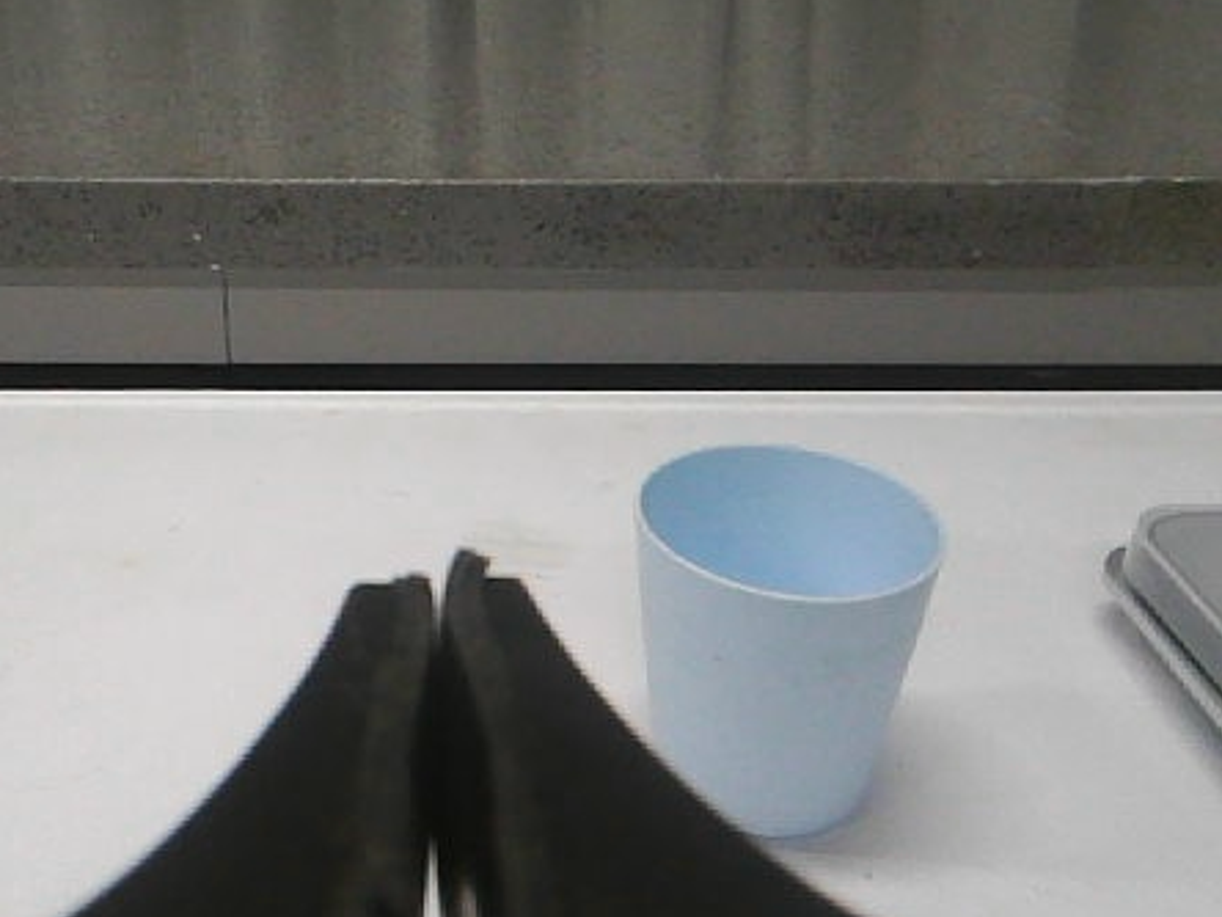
The cup appears at a camera distance of 38.5 cm.
The longest measurement of the cup is around 10.3 cm.
The cup is roughly 6.6 cm across.
